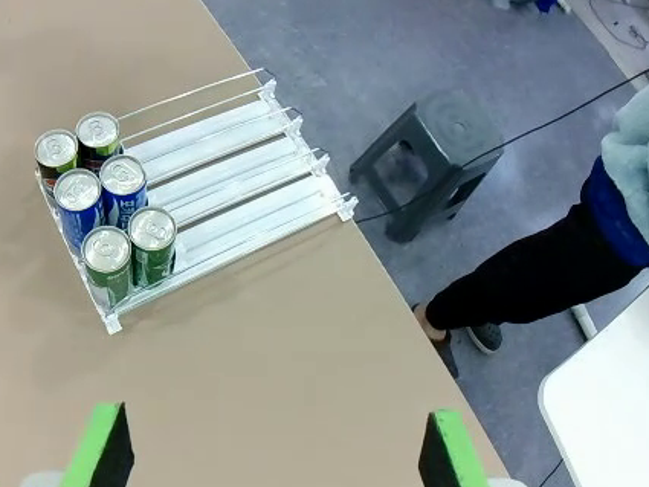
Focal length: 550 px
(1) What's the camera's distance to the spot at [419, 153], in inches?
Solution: 63.5 inches
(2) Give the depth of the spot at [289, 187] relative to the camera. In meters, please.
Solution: 0.781 meters
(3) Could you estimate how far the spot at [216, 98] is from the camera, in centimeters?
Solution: 81.2 centimeters
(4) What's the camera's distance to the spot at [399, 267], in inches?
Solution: 72.5 inches
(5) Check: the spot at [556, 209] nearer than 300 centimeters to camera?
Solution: Yes
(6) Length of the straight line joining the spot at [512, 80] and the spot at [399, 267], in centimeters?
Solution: 121.0 centimeters
